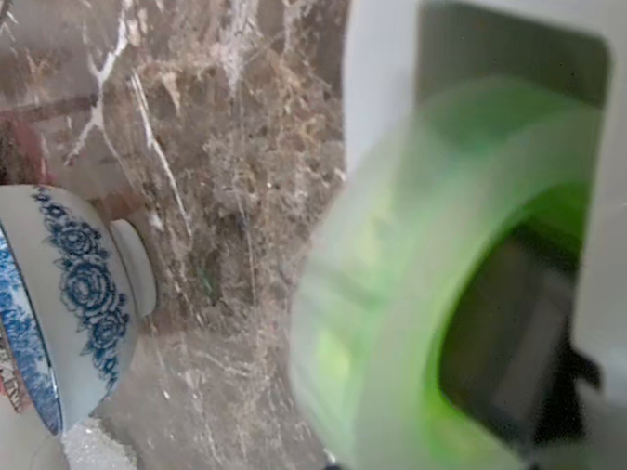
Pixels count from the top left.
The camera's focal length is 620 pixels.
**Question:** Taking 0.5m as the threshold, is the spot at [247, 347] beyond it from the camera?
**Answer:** no

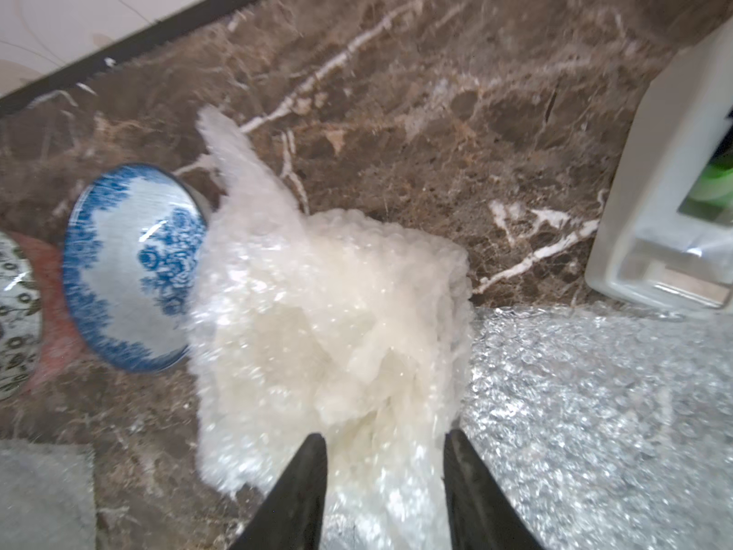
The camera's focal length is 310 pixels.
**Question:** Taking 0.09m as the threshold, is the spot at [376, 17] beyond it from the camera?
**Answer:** yes

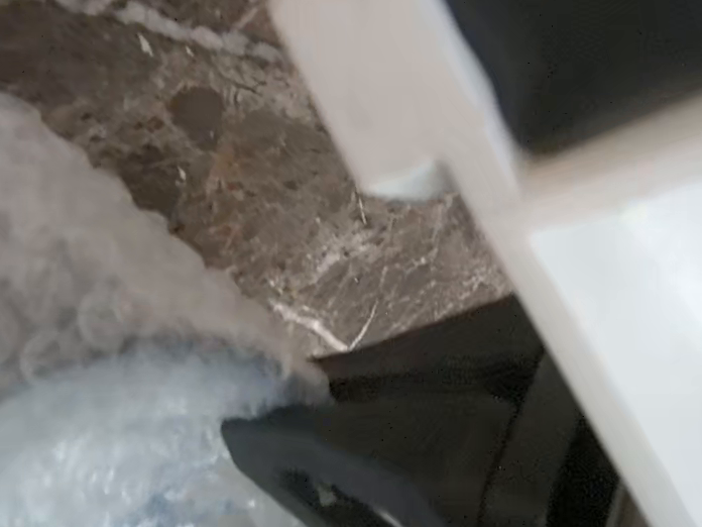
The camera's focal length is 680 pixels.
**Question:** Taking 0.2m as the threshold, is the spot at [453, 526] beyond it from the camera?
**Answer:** no

